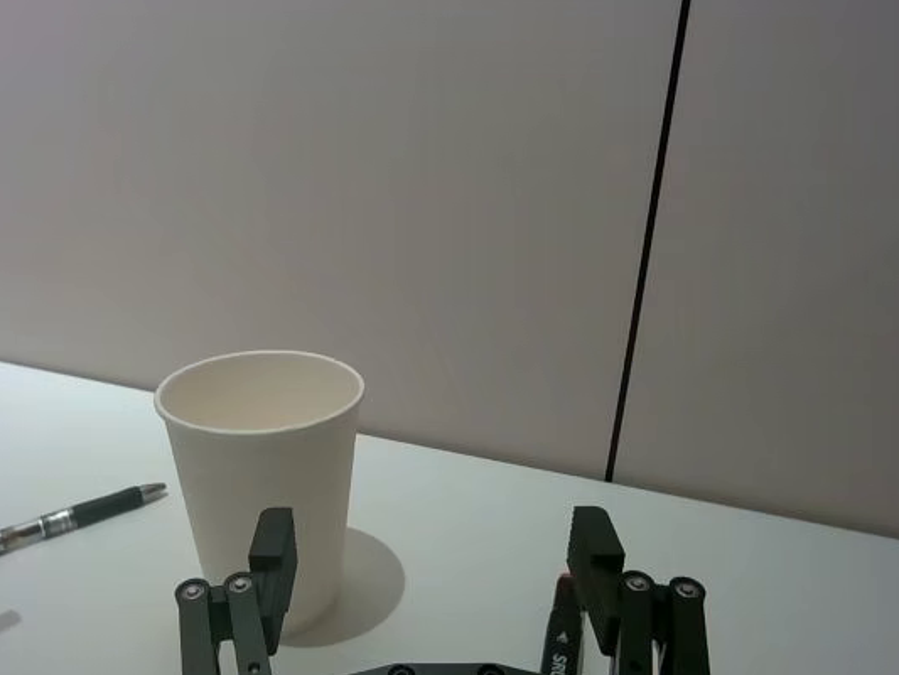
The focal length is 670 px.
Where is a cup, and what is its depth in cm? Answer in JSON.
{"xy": [262, 491], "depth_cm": 26.2}
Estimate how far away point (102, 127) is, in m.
0.48
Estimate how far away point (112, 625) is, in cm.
30.8
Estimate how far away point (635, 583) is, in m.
0.15
